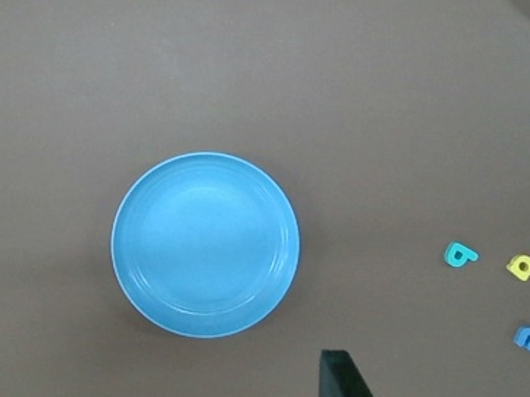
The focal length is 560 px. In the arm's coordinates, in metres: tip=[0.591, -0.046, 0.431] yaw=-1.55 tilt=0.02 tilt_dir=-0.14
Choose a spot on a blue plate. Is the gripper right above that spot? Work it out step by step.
Blue plate: at (205, 235)
Going straight down, the gripper lands at: (182, 182)
Offset right in the image ≈ 0.024 m
Offset up in the image ≈ -0.060 m
Image right, in the arm's axes = (cos(yaw), sin(yaw)) = (cos(-1.55), sin(-1.55)) = (0.021, -1.000)
Image up, in the arm's axes = (-sin(yaw), cos(yaw)) = (1.000, 0.021)
Move = offset right × image right + offset up × image up = 0.024 × (0.021, -1.000) + (-0.060) × (1.000, 0.021) = (-0.059, -0.025) m
Goal = tip + move = (0.591, -0.046) + (-0.059, -0.025) = (0.532, -0.071) m
Length of the move = √((-0.059)² + (-0.025)²) = 0.064 m
Lined up (within 0.02 m)? 0.064 ≥ 0.02, so no
